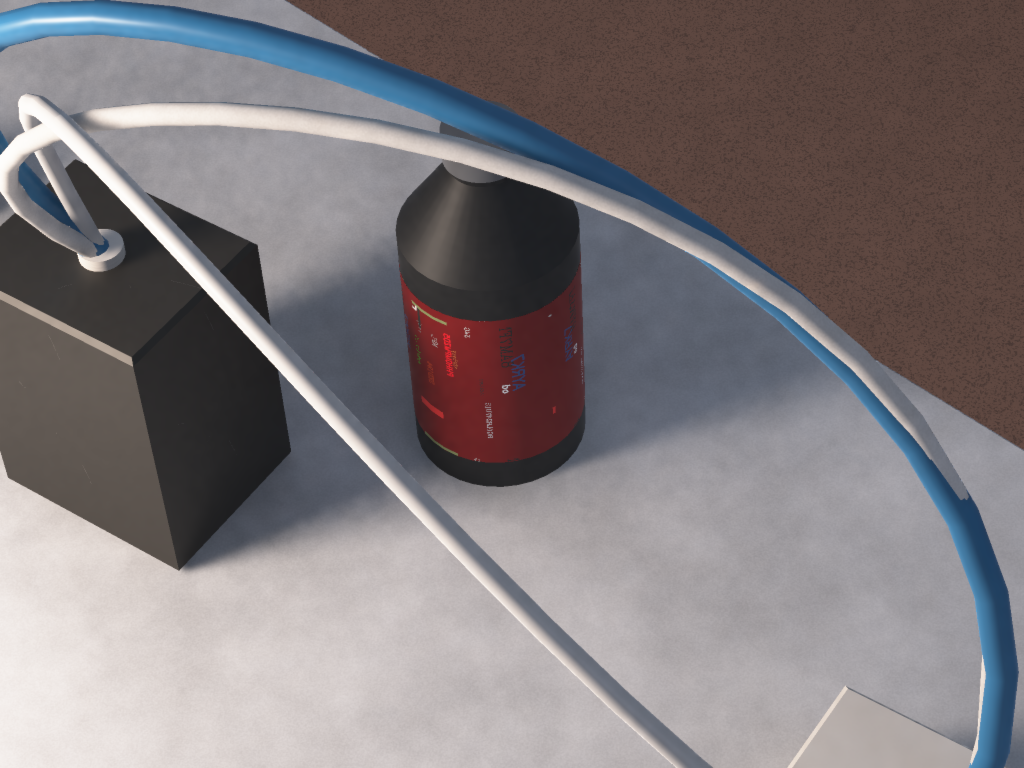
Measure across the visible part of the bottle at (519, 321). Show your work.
True size: about 6.8 cm
Edges: (405, 325), (582, 319)
Size in the image = sqrt((582 - 405)^2 + (325 - 319)^2) = 177 px
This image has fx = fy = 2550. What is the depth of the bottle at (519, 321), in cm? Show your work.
Depth = focal length * true size / size in the image = 2550 * 6.8 / 177 = 98.0 cm
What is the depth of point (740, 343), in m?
1.060
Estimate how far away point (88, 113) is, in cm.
78.8
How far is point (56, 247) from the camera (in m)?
0.942
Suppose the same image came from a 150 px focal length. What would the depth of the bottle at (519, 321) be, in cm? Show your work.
Depth = focal length * true size / size in the image = 150 * 6.8 / 177 = 5.8 cm
